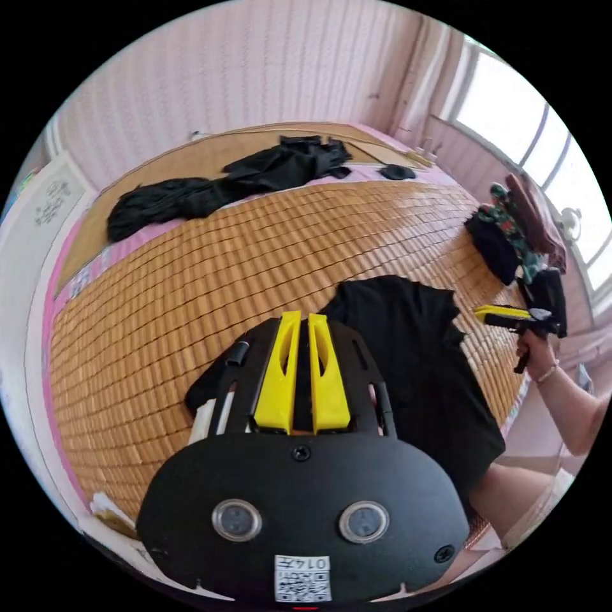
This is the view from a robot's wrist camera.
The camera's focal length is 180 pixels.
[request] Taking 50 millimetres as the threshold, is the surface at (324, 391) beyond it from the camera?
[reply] Yes
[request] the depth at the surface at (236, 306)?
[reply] Roughly 316 millimetres
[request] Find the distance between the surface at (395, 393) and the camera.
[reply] Roughly 280 millimetres
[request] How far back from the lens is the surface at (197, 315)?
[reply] Roughly 301 millimetres
